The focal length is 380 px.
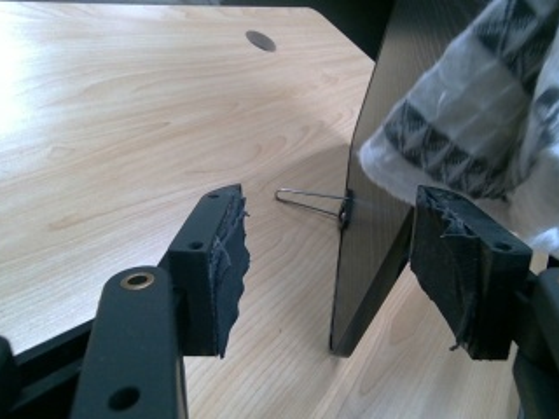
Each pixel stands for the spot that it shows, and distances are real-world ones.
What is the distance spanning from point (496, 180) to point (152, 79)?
348mm

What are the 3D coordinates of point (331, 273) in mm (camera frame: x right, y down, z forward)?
(46, 57, 336)

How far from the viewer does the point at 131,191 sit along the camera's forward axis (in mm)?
297

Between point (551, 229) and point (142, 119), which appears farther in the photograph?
point (142, 119)

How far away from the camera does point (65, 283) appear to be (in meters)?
0.235

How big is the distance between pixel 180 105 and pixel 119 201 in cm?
14.1

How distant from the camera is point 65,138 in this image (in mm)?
299

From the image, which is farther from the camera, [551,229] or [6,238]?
[6,238]

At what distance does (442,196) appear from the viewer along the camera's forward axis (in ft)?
0.317

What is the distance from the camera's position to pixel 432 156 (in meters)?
0.150

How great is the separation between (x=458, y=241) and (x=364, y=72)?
2.071ft

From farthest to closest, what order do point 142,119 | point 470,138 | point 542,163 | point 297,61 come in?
point 297,61
point 142,119
point 470,138
point 542,163

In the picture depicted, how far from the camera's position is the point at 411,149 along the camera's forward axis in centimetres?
15.2

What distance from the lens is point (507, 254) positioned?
0.231ft

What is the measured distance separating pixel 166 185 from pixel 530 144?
0.259m

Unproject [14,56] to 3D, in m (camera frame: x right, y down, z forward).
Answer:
(-0.225, -0.130, 0.328)

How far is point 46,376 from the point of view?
0.211ft
